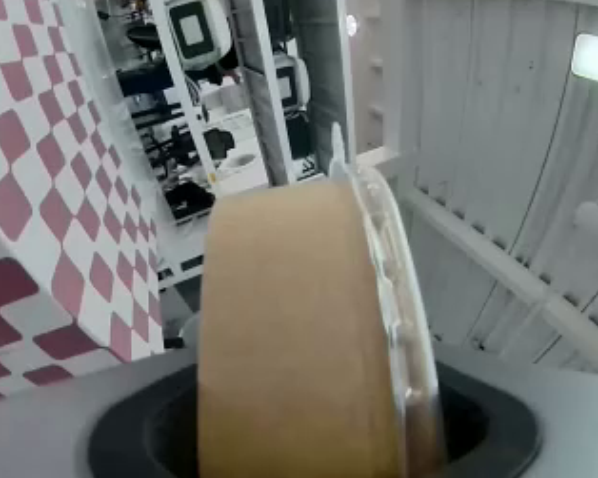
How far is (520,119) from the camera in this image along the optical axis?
1.594 meters

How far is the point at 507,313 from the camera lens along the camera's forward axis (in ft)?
8.224

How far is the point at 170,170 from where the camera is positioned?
4271mm

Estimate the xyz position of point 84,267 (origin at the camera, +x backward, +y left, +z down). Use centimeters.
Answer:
(-44.8, 37.6, 5.9)

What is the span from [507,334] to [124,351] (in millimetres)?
3372

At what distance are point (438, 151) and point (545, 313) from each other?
172.8 centimetres

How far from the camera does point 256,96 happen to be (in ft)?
5.771

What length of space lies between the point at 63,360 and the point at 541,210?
262.7 centimetres

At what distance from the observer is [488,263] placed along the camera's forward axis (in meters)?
2.293

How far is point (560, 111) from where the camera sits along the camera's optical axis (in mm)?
1297

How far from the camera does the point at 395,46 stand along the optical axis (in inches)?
81.07

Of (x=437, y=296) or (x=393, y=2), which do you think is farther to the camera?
(x=437, y=296)

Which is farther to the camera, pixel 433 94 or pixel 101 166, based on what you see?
pixel 433 94

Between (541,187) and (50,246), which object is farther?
(541,187)

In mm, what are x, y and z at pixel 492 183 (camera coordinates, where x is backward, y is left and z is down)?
(-2094, -1625, -432)

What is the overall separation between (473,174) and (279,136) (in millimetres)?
1804

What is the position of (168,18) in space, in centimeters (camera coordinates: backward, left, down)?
(-98.7, 59.1, -95.0)

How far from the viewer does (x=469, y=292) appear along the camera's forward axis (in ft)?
9.687

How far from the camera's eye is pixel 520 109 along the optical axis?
1.561m

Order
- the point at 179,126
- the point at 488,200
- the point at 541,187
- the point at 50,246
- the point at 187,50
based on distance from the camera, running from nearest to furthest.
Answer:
the point at 50,246 → the point at 187,50 → the point at 541,187 → the point at 488,200 → the point at 179,126

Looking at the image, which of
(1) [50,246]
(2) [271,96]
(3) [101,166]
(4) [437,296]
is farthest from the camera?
(4) [437,296]

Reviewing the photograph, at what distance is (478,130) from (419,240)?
172.1cm

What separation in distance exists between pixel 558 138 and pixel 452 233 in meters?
1.365
